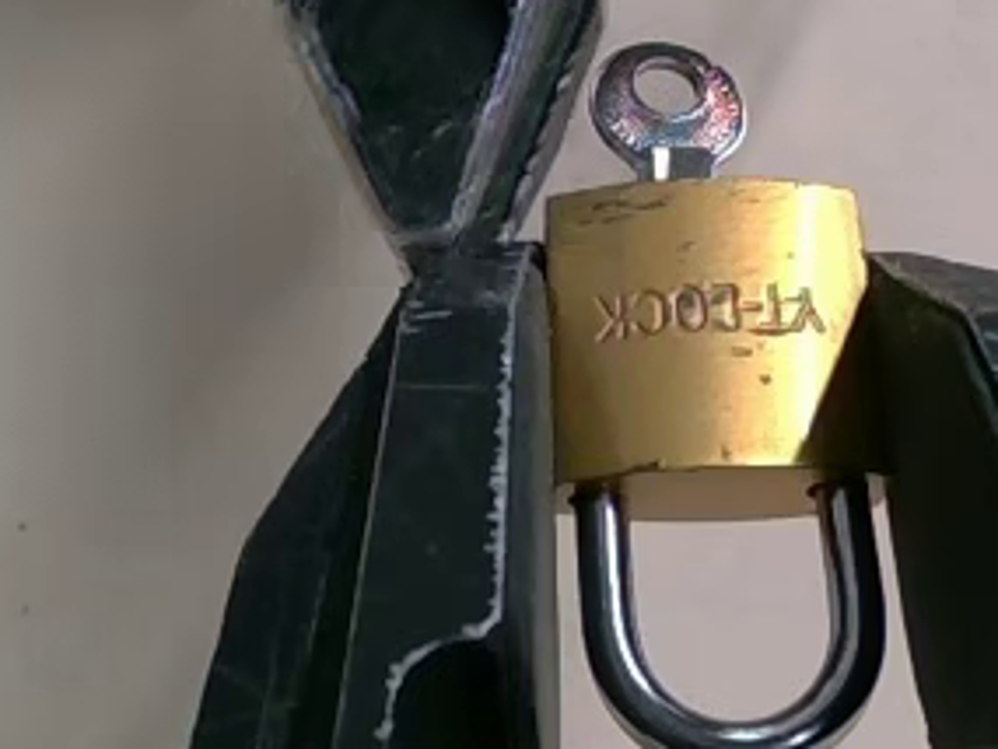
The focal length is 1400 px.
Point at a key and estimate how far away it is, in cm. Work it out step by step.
Pixel: (663, 110)
Edge pixels: (613, 55), (722, 164)
Apparent size = √((722 − 613)² + (164 − 55)²) = 154 px
Actual size ≈ 1.3 cm
Distance = focal length × actual size / apparent size = 1400 × 1.3 / 154 = 11.8 cm
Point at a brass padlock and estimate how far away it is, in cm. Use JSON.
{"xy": [698, 316], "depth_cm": 10.0}
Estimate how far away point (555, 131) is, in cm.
11.2
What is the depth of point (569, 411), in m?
0.10
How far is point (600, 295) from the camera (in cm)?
10.3
